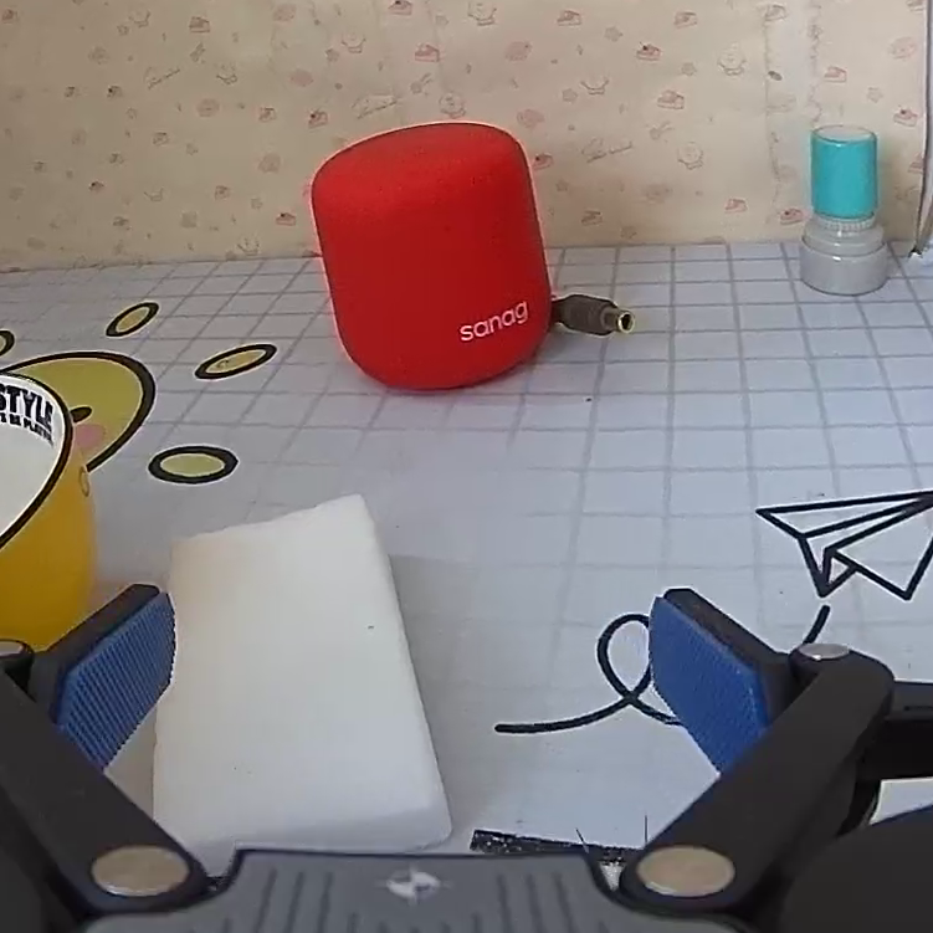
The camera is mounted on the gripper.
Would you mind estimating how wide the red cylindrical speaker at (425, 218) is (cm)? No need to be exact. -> 7 cm
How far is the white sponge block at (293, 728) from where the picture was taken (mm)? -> 186 mm
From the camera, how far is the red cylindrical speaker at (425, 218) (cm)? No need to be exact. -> 29 cm
